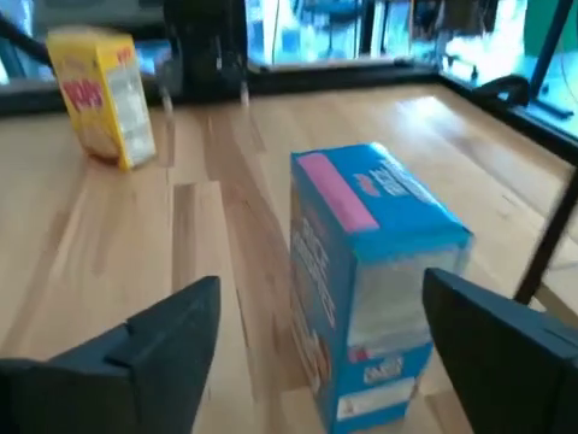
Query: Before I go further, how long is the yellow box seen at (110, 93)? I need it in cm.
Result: about 13.2 cm
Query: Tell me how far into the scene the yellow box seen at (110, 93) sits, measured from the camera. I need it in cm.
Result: about 35.8 cm
